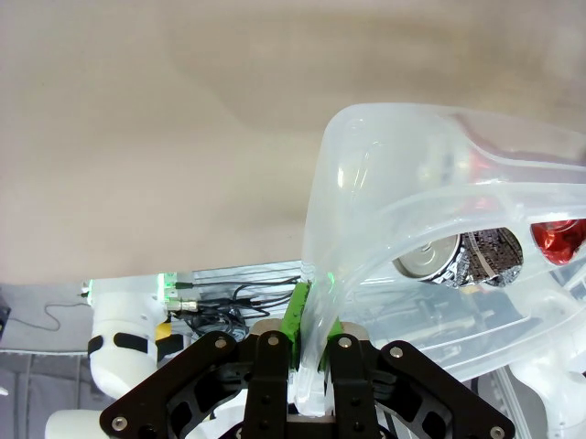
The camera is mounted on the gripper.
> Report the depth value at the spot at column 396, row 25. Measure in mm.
223 millimetres
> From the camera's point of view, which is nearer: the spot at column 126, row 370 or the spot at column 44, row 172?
the spot at column 44, row 172
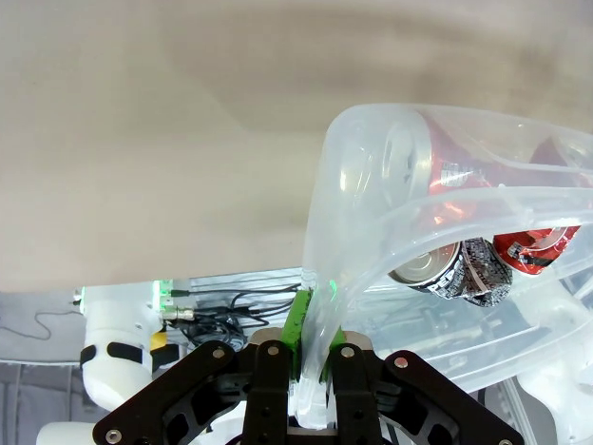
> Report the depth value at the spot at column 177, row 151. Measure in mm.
276 millimetres
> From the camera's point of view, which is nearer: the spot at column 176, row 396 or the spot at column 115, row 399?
the spot at column 176, row 396
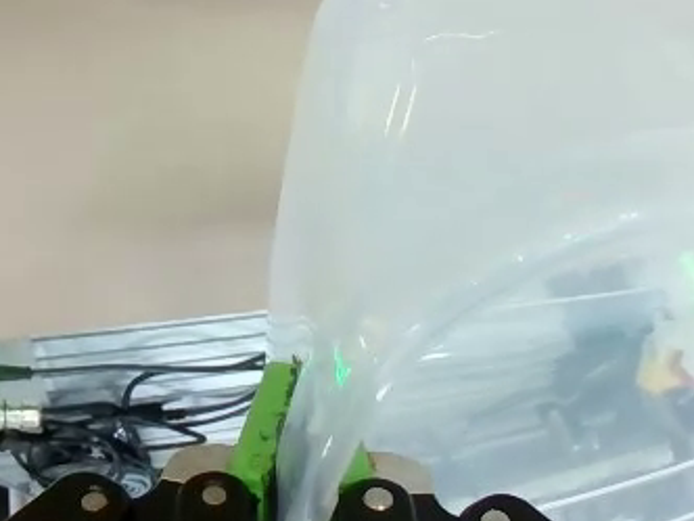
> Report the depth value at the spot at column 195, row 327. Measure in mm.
670 millimetres
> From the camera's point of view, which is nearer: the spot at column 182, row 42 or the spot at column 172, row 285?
the spot at column 182, row 42
